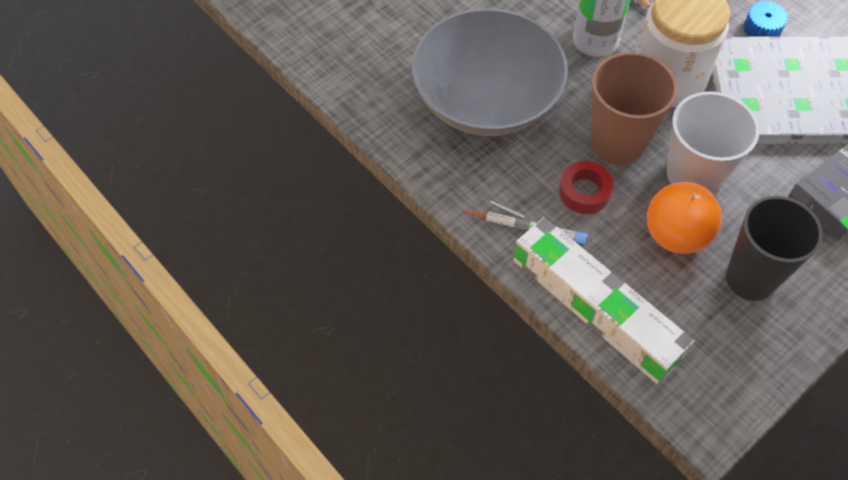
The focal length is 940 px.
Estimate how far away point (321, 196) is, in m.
1.704
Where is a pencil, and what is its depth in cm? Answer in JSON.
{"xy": [524, 224], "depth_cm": 95.7}
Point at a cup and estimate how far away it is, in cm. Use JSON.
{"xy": [631, 95], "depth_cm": 99.7}
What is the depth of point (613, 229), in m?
0.965
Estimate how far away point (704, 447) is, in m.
0.850
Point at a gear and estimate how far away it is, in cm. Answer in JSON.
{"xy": [765, 20], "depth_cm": 107.7}
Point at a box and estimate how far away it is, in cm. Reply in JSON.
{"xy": [602, 300], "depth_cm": 87.9}
